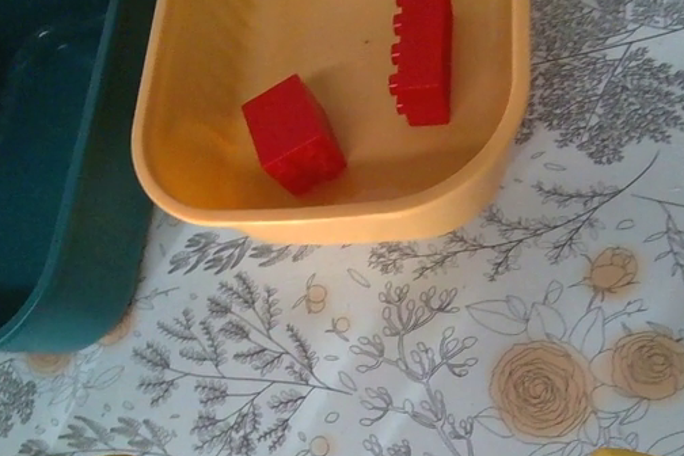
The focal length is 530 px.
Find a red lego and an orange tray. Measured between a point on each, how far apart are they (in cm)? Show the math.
Red lego: pixel (297, 149), depth ~ 23.6 cm
Orange tray: pixel (243, 19), depth ~ 29.6 cm
Difference in the image plane ~ 9.6 cm
Depth difference = 29.6 - 23.6 = 6.0 cm
Total distance = sqrt(difference in the image plane**2 + depth difference**2) = sqrt(9.6**2 + 6.0**2) = 11.3 cm
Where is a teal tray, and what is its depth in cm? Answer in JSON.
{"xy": [35, 209], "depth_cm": 32.2}
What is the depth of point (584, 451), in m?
0.201
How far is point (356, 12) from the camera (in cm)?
28.4
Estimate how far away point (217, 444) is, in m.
0.248
